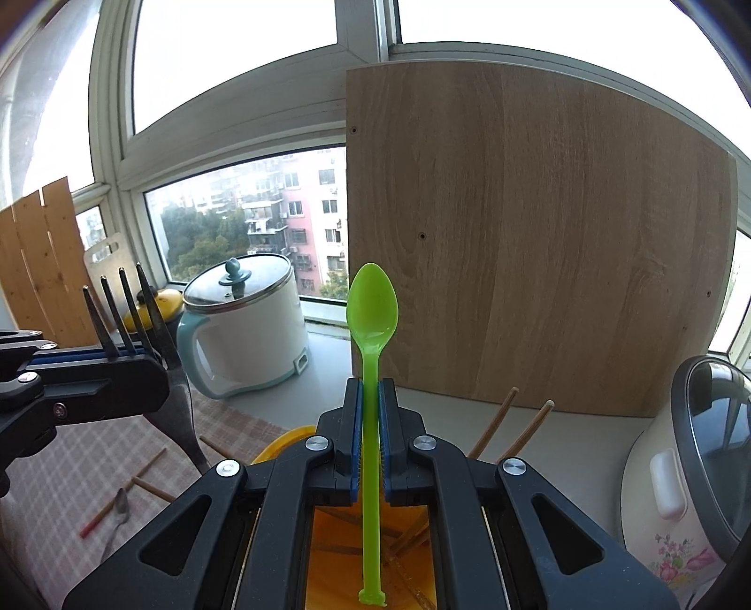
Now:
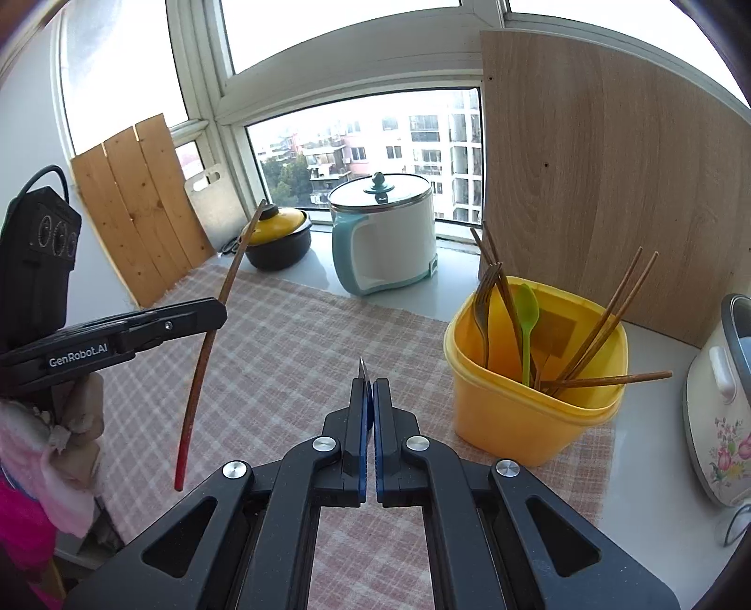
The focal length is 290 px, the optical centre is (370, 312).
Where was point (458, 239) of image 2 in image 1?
[339, 323]
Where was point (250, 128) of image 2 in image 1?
[148, 195]
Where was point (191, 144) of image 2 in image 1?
[95, 209]
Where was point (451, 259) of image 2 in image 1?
[328, 350]
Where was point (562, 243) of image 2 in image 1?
[448, 332]
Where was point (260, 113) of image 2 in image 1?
[156, 179]
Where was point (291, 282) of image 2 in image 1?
hidden
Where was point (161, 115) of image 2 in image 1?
[65, 179]
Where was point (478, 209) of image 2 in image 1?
hidden
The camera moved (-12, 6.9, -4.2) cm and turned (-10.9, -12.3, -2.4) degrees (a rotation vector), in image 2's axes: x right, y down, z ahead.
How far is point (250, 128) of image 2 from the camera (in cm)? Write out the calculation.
Match in image 1: (148, 195)
Lens distortion: too large to triangulate
Depth ≈ 65.3 cm
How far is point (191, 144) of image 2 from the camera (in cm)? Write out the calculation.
Match in image 1: (95, 209)
Lens distortion: too large to triangulate
Depth ≈ 61.0 cm
